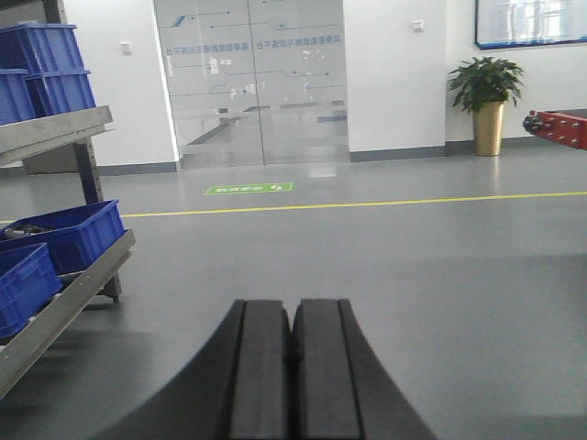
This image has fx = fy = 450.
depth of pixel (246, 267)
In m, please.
2.34 m.
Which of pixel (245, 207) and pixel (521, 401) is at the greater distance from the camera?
Pixel (245, 207).
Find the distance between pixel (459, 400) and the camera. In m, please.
1.36 m.
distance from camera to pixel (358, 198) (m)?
3.34 m.
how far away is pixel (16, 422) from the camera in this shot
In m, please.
1.40 m.
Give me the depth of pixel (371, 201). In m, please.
3.26 m.
